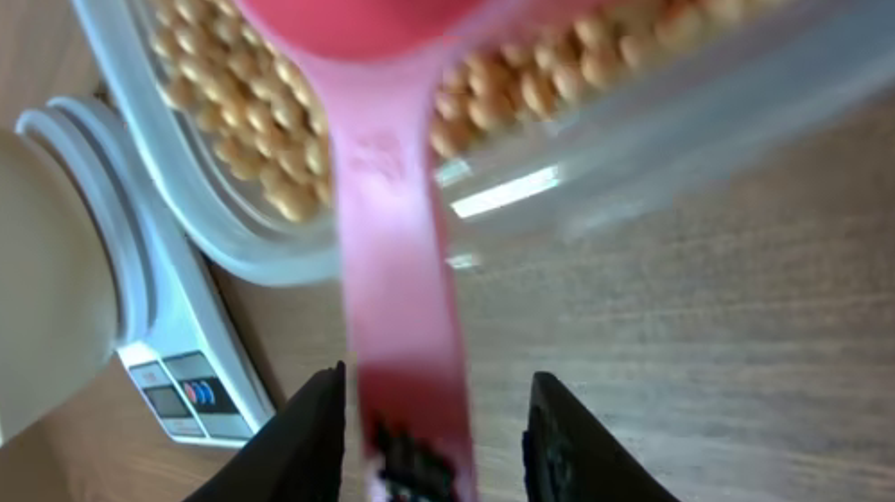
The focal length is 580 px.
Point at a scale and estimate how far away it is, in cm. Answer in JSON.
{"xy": [182, 350], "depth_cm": 30.8}
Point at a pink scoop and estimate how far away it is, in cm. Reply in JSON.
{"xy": [373, 8], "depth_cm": 7.7}
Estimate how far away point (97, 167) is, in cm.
28.0
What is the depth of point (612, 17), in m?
0.084
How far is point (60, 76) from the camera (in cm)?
36.9
